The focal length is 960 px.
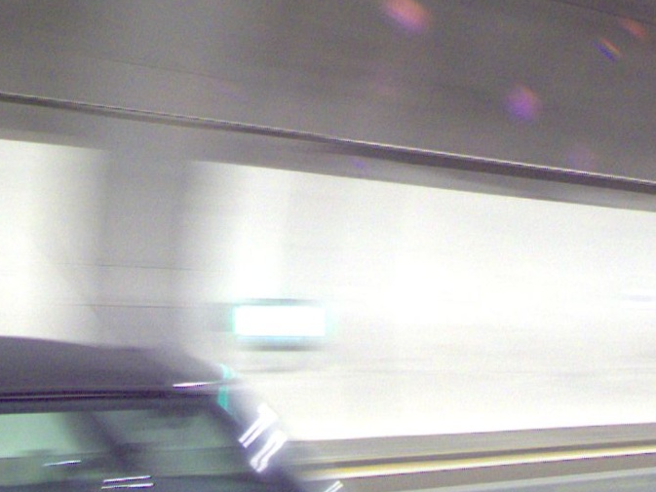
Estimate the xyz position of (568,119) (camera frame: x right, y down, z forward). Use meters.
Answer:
(3.07, -1.54, 12.63)

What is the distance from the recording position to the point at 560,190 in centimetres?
1312

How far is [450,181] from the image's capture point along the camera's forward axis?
1208 cm

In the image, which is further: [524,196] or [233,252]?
[524,196]

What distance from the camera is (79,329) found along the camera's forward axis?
9.65 metres

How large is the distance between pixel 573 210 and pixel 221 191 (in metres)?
5.33

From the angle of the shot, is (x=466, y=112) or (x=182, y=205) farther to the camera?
(x=466, y=112)

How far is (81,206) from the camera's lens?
967cm

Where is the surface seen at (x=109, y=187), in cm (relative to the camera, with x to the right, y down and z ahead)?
(-224, -56, 977)

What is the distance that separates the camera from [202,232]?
34.1 feet

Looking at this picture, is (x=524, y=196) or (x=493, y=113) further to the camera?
(x=524, y=196)

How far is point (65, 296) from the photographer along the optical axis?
31.5 ft

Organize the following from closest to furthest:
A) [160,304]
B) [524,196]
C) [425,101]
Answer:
[160,304] < [425,101] < [524,196]

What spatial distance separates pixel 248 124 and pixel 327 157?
109 centimetres

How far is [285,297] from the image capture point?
11.0 m

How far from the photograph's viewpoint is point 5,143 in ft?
29.9

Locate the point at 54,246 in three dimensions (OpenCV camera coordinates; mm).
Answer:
(-2754, 11, 9521)

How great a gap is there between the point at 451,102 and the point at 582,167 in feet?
8.22

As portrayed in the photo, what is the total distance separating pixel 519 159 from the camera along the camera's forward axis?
12499 mm

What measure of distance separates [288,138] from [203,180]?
108 cm

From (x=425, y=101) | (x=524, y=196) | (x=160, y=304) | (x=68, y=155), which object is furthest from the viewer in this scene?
(x=524, y=196)

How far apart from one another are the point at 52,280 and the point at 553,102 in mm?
6550

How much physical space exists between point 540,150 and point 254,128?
4217 millimetres
